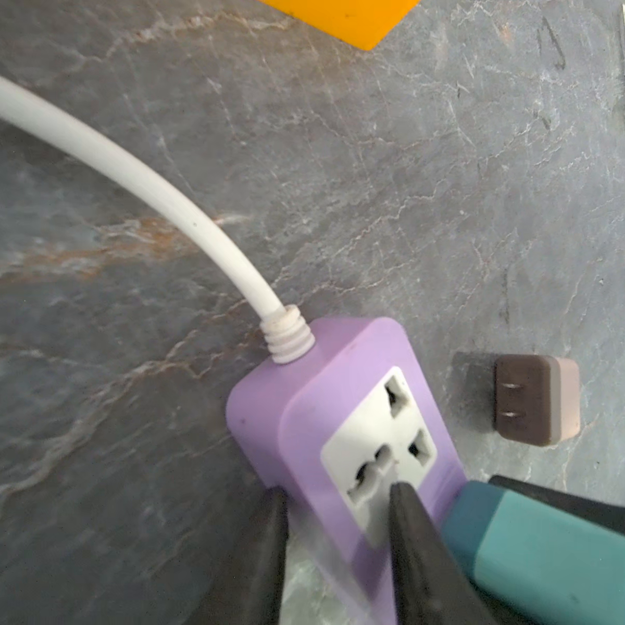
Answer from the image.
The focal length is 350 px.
In the image from the wrist camera, what shift lines the gripper up on the teal plug at (543, 558), in millimetres? Count right and up as positive. [53, -3]
Along the approach direction, how far is the loose brown-and-beige plug at (535, 400) past the fingertips, in millimetres? 72
Report the depth value at the teal plug at (543, 558). [millimetres] 87
Does the loose brown-and-beige plug at (535, 400) lie left or right of the jaws? right
